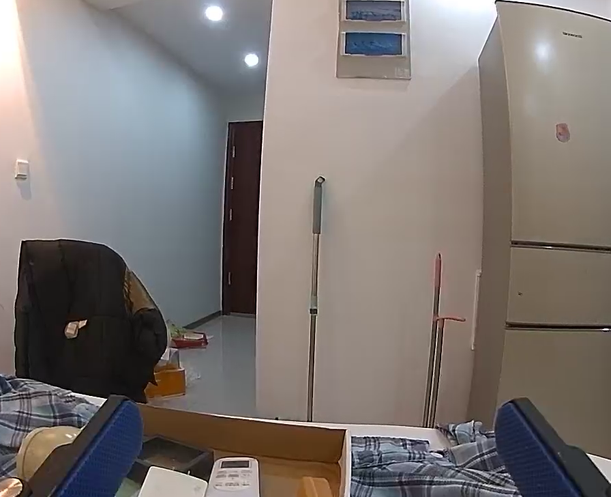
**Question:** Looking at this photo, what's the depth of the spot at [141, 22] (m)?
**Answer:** 2.62 m

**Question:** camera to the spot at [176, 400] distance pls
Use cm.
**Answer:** 219 cm

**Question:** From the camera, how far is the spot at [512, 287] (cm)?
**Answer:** 115 cm

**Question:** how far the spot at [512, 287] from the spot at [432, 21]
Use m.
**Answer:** 1.24 m

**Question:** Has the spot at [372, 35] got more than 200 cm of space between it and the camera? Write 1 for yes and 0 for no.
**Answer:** 0

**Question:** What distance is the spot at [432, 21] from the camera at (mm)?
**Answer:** 1638 mm

